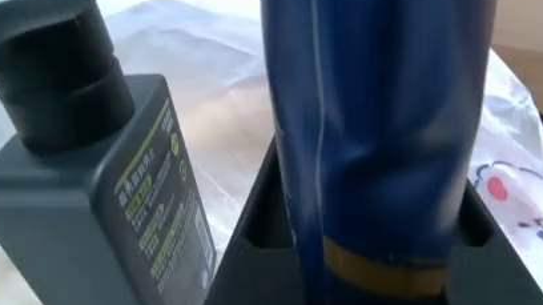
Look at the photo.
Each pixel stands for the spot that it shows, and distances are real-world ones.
[request] need distance the spot at pixel (36, 93) to the spot at pixel (92, 200)
[reply] 2.9 cm
[request] Point to a tube. Don't guess: give null if it isn't shown.
[reply] (377, 68)
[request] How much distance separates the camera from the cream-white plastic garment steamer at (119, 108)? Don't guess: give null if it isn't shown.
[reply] null
[request] Does this frame include the bag? Return a boolean.
[reply] True
[request] Work out how far the spot at pixel (521, 295) is from the camera's viewpoint.
[reply] 6.7 cm
